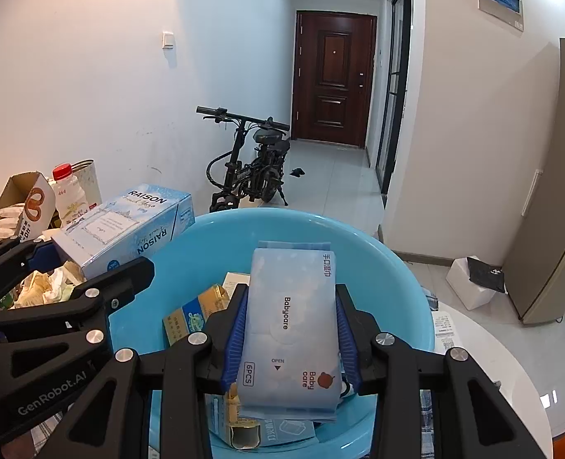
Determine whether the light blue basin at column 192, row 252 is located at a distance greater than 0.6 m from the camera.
no
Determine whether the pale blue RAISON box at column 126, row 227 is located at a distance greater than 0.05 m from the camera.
yes
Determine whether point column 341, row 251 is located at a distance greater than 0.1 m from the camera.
yes
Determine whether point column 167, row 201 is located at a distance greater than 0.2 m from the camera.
no
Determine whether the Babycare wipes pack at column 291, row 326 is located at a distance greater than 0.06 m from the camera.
yes
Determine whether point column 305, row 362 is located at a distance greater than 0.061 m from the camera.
yes
